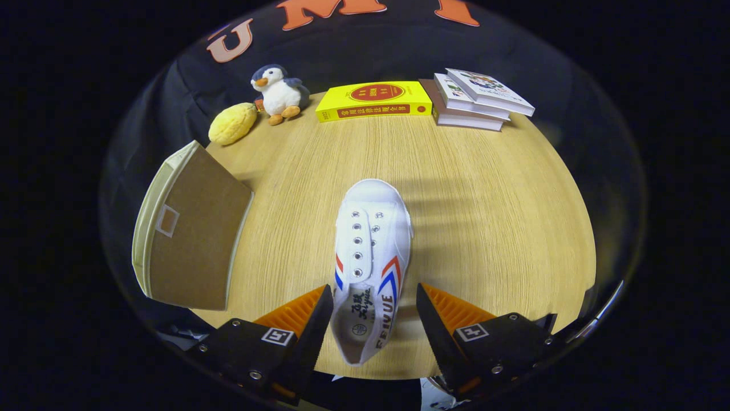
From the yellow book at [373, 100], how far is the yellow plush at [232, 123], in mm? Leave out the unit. 420
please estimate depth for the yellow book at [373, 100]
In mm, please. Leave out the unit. 350
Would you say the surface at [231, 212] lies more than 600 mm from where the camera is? no
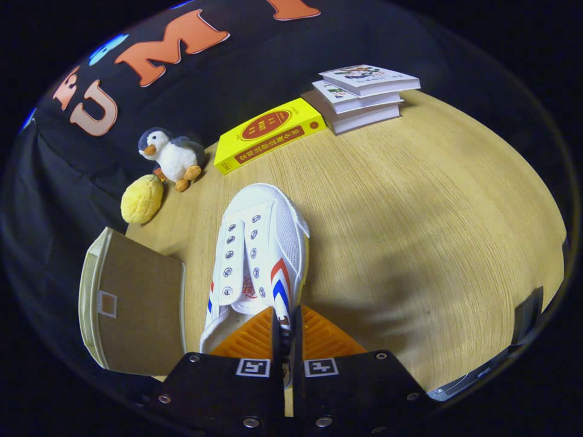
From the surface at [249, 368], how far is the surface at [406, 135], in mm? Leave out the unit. 410
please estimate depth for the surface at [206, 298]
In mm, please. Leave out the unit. 272
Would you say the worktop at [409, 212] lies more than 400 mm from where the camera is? no
